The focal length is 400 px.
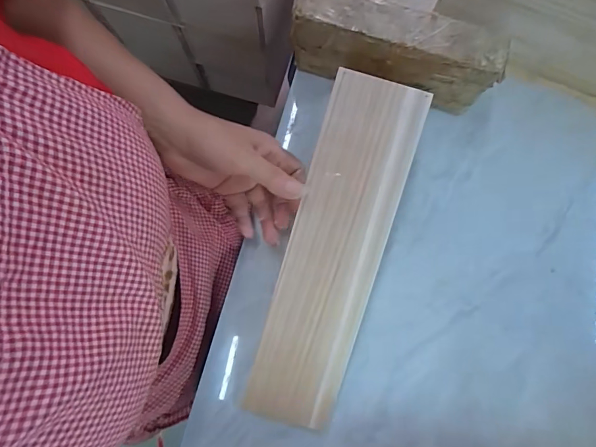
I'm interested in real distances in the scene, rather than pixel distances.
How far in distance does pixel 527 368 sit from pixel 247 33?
51.2cm

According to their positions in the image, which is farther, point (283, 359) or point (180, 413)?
point (180, 413)

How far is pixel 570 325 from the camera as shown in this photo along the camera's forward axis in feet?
1.381

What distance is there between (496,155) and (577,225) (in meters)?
0.119

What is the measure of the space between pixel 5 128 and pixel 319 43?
0.979ft

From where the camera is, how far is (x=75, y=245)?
21.9 cm

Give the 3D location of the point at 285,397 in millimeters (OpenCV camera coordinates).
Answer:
(-12, 173, 404)

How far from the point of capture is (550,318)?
0.423 meters

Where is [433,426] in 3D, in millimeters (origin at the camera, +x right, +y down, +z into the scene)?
(138, 205, 403)

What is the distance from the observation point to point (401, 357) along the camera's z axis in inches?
16.56

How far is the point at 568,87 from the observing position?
453mm

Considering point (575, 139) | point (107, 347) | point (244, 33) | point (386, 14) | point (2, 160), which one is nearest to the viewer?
point (2, 160)

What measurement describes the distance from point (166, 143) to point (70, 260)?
0.162 meters

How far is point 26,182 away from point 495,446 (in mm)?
448

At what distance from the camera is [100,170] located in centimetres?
23.3

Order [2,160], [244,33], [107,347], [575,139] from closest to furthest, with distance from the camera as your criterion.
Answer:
[2,160], [107,347], [575,139], [244,33]

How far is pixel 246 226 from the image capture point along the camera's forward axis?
39.8 centimetres

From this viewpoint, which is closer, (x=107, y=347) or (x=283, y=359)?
(x=107, y=347)

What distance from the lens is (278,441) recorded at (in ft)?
1.335

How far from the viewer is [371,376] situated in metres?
0.418

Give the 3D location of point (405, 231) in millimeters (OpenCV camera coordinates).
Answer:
(119, 8, 436)

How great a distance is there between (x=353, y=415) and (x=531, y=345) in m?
0.203

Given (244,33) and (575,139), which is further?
(244,33)
